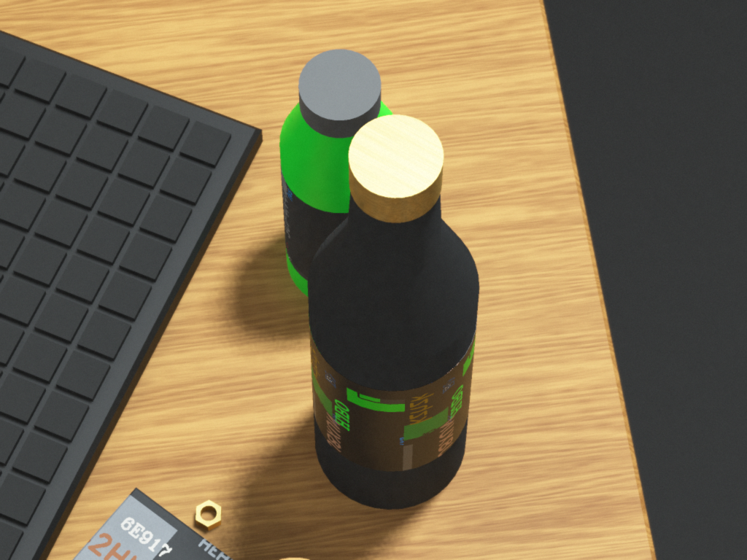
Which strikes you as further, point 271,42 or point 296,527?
point 271,42

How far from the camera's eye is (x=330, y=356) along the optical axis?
900mm

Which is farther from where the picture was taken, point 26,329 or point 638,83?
point 638,83

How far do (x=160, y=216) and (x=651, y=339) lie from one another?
0.890 m

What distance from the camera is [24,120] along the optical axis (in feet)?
3.487

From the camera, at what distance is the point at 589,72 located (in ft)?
6.504

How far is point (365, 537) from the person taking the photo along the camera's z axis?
100.0 cm

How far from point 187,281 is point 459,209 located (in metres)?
0.117

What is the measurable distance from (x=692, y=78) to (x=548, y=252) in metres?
0.952

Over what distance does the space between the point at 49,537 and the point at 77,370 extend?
6.9 centimetres

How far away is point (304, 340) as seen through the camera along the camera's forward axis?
1038mm

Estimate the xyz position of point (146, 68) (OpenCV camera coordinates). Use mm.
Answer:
(-97, -90, 1094)

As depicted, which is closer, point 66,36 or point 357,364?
point 357,364

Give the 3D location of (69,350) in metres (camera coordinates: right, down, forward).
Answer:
(-0.121, 0.028, 1.020)

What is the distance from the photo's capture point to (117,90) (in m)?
1.069

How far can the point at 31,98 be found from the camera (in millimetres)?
1071

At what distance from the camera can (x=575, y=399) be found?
1026 mm
